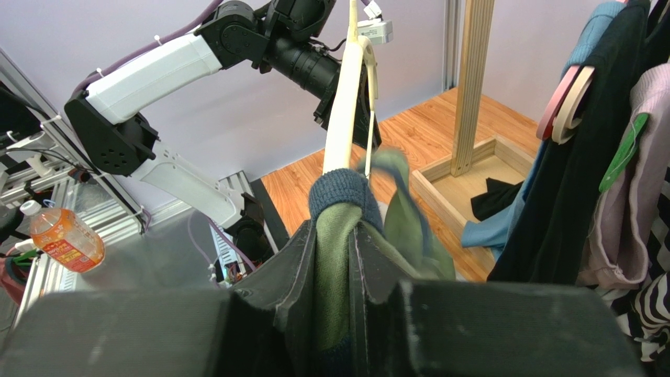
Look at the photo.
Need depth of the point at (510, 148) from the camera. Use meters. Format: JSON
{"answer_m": 0.771}
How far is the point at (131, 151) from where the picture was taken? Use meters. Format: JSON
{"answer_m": 0.477}
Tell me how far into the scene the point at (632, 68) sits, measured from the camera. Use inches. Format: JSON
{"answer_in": 10.5}
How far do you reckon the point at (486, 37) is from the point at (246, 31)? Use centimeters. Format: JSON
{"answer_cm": 42.7}
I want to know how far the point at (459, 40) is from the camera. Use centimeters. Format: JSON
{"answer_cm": 101.0}
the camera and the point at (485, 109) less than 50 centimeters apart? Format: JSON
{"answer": false}
